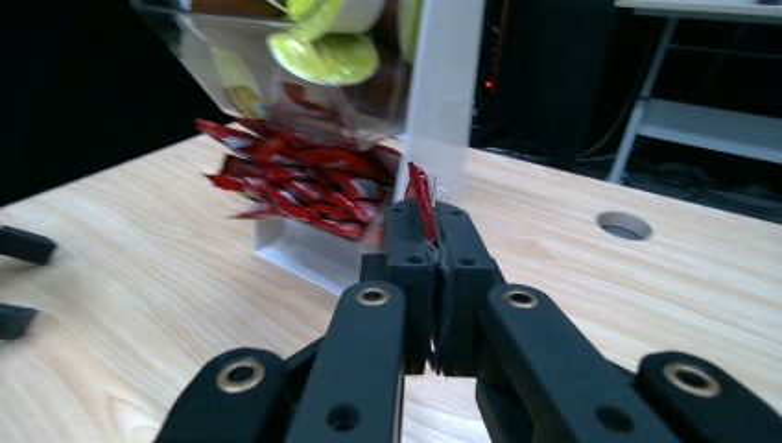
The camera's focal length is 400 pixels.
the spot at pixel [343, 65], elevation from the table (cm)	17.6
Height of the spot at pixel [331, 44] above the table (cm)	18.5
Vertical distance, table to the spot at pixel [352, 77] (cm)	17.1
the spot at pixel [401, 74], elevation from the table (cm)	16.3
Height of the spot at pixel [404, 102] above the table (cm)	14.7
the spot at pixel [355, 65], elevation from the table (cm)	17.5
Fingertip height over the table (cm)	15.1
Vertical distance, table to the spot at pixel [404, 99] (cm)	14.8
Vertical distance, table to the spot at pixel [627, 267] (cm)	0.0
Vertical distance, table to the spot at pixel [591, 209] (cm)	0.0
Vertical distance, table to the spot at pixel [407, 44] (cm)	18.0
